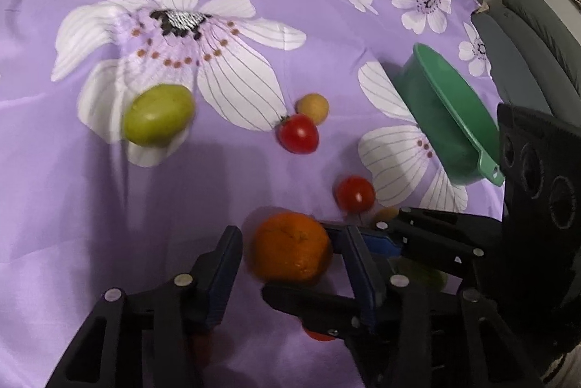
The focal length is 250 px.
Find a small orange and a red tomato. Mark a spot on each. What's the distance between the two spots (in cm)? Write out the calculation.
Small orange: pixel (291, 245), depth ~ 11.2 cm
Red tomato: pixel (296, 131), depth ~ 17.2 cm
Gap in the image plane ~ 6.2 cm
Depth gap = 17.2 - 11.2 = 6.0 cm
Straight-line distance = sqrt(gap in the image plane**2 + depth gap**2) = sqrt(6.2**2 + 6.0**2) = 8.6 cm
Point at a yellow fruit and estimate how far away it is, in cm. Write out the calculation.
Location: (314, 106)
Opposite edges: (301, 98), (327, 115)
Size in pixels = sqrt((327 - 301)**2 + (115 - 98)**2) = 31 px
Actual size ~ 2.5 cm
Depth = focal length * actual size / size in pixels = 250 * 2.5 / 31 = 20.2 cm
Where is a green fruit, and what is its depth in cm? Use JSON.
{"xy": [163, 109], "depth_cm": 12.0}
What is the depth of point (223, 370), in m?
0.092
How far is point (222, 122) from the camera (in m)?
0.170
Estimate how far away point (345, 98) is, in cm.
24.0
